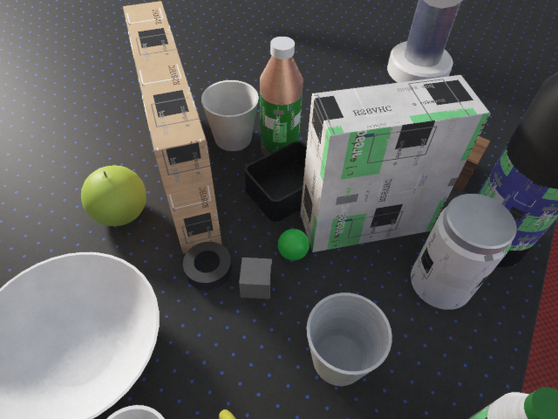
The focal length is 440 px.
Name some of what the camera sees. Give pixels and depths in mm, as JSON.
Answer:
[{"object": "bowl", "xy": [73, 336], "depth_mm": 502}, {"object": "bottle", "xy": [280, 97], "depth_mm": 584}, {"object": "jar", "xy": [462, 250], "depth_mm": 444}, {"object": "cube", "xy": [255, 278], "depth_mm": 517}]

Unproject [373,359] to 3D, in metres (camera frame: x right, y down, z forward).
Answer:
(0.097, 0.153, 0.455)

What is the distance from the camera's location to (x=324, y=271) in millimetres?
564

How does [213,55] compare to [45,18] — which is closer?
[213,55]

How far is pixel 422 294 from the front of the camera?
532mm

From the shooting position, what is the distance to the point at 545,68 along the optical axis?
84.1cm

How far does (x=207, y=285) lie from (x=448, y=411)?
0.298 metres

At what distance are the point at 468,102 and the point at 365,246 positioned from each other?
22.3 centimetres

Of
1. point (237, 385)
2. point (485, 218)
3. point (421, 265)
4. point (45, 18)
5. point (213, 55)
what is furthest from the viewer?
point (45, 18)

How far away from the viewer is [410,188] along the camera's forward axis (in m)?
0.515

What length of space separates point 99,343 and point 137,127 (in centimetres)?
35.9

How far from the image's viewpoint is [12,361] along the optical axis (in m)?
0.473

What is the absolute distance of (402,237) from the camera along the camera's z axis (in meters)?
0.598

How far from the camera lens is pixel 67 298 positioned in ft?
1.708

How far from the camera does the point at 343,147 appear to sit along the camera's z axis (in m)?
0.435

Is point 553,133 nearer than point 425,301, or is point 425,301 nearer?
point 553,133

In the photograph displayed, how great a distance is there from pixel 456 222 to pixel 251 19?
2.202 feet

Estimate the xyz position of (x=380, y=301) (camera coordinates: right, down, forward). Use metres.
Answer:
(0.124, 0.112, 0.541)
